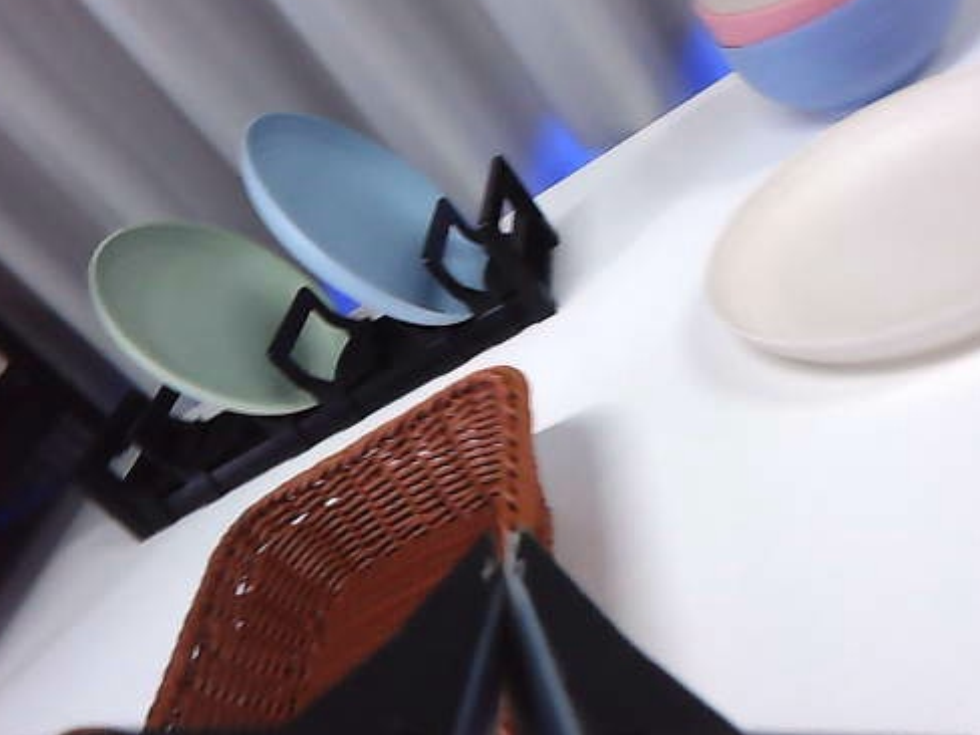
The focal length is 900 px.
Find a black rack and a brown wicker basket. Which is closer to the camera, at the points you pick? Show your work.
Black rack: pixel (189, 464), depth ≈ 74.4 cm
Brown wicker basket: pixel (318, 575), depth ≈ 49.4 cm
Comparison: 49.4 < 74.4
Answer: brown wicker basket
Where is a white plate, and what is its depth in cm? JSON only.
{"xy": [964, 195], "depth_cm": 43.3}
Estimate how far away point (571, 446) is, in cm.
48.6
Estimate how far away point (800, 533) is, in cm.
34.5
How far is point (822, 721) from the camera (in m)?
0.283
